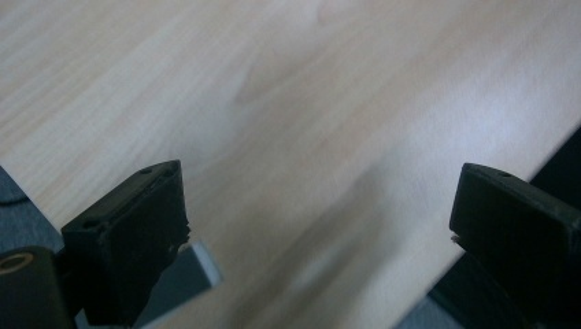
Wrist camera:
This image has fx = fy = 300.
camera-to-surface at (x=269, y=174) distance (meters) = 0.136
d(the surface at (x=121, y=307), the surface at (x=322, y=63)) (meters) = 0.123
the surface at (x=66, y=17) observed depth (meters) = 0.144
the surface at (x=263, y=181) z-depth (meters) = 0.135
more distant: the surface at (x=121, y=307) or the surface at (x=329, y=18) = surface at (x=329, y=18)
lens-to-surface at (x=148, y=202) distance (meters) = 0.074
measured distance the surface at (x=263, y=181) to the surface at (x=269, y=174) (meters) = 0.004
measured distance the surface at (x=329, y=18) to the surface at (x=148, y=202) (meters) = 0.121
